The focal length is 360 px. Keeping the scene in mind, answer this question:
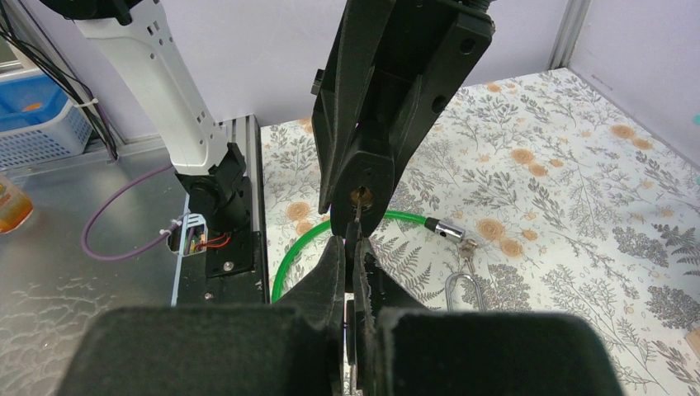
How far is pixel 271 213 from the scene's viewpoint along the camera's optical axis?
0.595 m

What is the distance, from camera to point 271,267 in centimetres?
52.4

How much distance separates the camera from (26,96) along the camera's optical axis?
0.772 metres

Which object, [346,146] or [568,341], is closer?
[568,341]

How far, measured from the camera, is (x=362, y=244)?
132 mm

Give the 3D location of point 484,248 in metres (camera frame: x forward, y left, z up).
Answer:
(0.513, -0.189, -0.067)

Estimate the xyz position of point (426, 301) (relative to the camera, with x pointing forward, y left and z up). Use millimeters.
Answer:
(468, -96, -130)

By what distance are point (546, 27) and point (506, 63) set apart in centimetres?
10.7

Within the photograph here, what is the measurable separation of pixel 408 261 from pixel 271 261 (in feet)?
0.657

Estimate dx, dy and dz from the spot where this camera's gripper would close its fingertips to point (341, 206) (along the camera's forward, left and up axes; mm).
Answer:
(41, 6, 16)

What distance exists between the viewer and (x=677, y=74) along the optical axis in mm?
597

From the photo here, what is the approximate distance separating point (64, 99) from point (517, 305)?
2.933 feet

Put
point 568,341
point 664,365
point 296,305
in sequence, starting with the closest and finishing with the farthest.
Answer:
point 568,341
point 296,305
point 664,365

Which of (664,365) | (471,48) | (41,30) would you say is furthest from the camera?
(41,30)

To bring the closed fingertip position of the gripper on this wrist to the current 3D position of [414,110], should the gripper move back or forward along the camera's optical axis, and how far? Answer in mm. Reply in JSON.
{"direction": "forward", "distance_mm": 47}

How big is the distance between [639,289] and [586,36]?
580 mm

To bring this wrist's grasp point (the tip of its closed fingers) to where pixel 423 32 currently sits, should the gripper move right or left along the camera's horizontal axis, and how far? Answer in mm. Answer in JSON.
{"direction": "right", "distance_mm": 38}

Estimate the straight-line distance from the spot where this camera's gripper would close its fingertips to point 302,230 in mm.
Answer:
423

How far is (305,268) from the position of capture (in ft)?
1.696

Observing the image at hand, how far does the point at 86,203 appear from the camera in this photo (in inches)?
25.68

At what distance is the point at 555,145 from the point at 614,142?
0.104m

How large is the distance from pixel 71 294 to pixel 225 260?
0.233m

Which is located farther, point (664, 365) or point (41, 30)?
point (41, 30)

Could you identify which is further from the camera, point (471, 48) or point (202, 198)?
point (202, 198)

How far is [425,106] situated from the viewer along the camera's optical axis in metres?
0.196

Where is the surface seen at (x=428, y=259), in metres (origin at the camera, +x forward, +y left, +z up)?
(0.508, -0.106, -0.082)

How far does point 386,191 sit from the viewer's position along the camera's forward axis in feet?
0.607
